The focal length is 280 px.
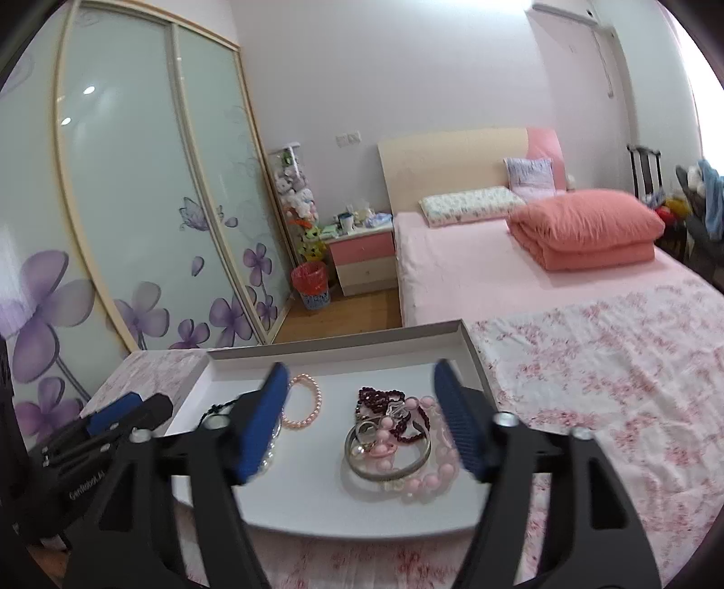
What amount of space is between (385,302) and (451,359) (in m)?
1.556

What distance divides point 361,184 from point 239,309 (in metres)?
1.238

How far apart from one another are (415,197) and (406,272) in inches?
37.99

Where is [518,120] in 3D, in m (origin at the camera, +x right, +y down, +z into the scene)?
(1.196, -1.323, 1.577)

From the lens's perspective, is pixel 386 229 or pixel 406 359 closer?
pixel 406 359

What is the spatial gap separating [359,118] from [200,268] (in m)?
1.480

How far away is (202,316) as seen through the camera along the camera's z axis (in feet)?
3.859

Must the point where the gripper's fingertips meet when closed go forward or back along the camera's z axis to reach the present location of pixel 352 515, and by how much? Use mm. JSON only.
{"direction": "forward", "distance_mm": 22}

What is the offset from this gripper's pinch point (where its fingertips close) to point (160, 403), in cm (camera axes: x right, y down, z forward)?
(-12.9, 3.3, 0.4)

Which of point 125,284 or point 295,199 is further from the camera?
point 295,199

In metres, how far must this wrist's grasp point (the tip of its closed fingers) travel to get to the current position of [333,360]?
0.182

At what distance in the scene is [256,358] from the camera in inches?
12.55

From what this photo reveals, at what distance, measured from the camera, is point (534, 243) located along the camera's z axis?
3.414 ft

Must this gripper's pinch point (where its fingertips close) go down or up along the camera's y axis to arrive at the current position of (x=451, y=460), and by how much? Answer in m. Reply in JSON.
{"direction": "down", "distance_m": 0.081}

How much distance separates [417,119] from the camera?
5.574 ft

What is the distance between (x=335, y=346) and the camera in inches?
11.86

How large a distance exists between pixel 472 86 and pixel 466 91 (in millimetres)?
73

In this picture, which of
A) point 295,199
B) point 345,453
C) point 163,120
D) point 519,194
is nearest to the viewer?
point 345,453

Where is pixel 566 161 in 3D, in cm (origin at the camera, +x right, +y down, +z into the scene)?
(168.8, -109.0, 164.8)

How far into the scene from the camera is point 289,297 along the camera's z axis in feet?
6.908

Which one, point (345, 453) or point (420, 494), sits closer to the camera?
point (420, 494)

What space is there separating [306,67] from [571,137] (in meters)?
2.186

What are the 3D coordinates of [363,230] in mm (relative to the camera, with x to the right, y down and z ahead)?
(10, -421, 1815)

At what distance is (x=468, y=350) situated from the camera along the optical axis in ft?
0.829

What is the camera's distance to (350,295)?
201.3 cm

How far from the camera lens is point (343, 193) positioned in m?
2.013

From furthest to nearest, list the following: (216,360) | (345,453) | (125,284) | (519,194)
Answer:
(519,194) → (125,284) → (216,360) → (345,453)
